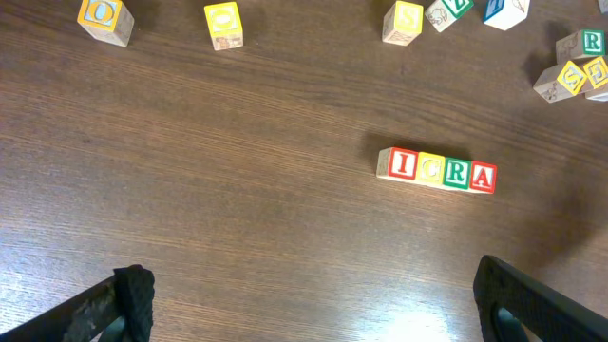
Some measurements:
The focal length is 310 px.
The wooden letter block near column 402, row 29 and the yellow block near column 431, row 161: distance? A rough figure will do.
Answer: 140 mm
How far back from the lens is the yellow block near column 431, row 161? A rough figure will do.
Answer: 316 mm
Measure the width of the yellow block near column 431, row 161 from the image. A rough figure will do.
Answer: 29 mm
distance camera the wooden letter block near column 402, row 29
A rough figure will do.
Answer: 317 mm
